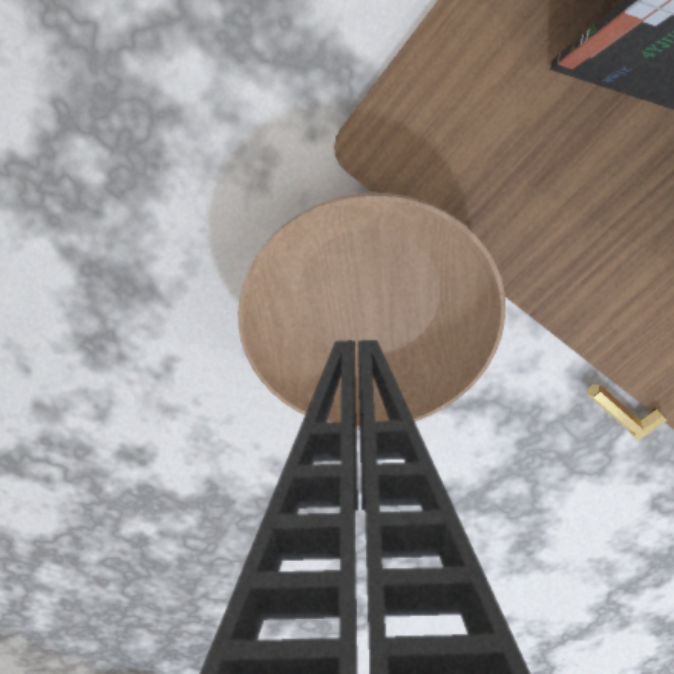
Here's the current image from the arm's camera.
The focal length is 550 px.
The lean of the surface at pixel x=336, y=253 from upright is 90°.
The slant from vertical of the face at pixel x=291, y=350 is 51°.
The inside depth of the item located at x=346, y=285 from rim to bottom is 0.027 metres.
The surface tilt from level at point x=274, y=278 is 40°.
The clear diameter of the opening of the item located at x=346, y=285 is 0.110 metres.
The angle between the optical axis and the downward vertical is 32°.
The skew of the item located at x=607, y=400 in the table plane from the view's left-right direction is 41°.
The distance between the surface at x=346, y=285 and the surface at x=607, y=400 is 0.153 metres.
